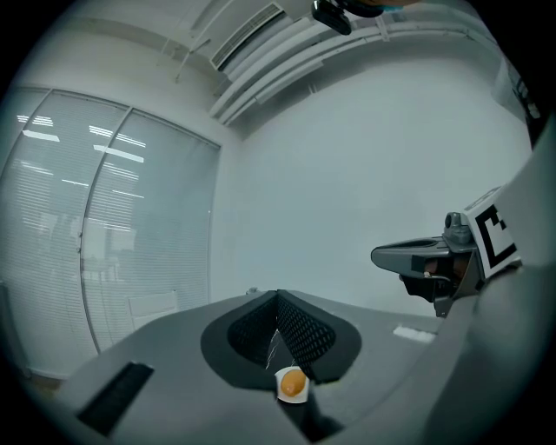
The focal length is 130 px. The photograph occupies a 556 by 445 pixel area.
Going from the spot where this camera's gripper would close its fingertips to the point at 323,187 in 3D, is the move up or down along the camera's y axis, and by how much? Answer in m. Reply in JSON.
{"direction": "up", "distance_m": 0.300}

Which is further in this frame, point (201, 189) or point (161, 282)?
point (201, 189)

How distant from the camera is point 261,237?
1.146 meters

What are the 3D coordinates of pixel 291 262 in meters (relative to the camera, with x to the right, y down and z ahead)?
(0.100, 0.280, 0.922)

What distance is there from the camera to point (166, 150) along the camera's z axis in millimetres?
953

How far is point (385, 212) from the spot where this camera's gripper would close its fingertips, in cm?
75.8

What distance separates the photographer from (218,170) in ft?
4.537

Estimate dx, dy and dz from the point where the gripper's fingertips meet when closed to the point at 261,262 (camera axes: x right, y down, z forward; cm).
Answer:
(-14.3, 28.0, 98.8)

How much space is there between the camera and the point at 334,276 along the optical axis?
71.5 cm

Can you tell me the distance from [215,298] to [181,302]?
1.091 feet

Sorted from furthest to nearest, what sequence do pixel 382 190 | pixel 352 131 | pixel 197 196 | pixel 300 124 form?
pixel 197 196, pixel 300 124, pixel 352 131, pixel 382 190

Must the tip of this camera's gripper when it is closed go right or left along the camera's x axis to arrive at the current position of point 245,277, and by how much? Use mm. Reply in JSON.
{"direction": "left", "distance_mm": 320}

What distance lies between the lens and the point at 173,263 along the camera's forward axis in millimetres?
933

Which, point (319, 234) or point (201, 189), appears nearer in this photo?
point (319, 234)

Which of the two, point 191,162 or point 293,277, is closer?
point 293,277

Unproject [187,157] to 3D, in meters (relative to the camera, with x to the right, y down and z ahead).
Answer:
(-0.940, -0.684, 1.126)

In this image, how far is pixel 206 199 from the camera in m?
1.265

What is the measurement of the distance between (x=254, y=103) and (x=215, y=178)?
1.442 m

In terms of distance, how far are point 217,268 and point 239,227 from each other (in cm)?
48.1

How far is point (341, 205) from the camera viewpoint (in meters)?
0.758

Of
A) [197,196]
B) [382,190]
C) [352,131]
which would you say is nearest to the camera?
[382,190]

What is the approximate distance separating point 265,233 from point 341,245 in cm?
63.1

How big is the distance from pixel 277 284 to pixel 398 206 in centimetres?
95.0

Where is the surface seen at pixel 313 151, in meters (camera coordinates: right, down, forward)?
(0.281, -0.566, 0.942)

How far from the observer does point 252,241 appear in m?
1.209

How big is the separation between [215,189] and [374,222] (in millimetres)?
1456

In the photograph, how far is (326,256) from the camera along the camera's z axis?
0.773 metres
